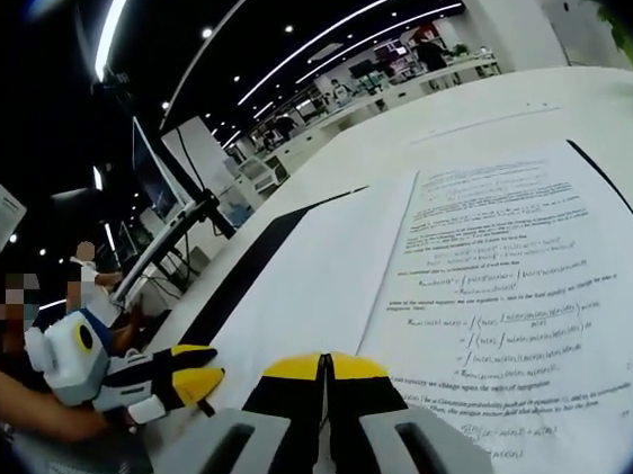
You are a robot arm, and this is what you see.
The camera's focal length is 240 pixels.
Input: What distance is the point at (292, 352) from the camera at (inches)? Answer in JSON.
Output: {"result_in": 5.8}
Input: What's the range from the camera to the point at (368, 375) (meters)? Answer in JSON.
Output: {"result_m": 0.079}
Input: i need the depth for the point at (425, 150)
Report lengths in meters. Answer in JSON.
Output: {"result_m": 0.314}
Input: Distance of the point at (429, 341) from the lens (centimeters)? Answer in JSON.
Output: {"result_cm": 9.6}
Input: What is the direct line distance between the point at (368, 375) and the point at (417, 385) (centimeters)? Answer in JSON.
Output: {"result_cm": 2.7}
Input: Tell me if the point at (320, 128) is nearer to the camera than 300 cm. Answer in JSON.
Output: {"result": true}
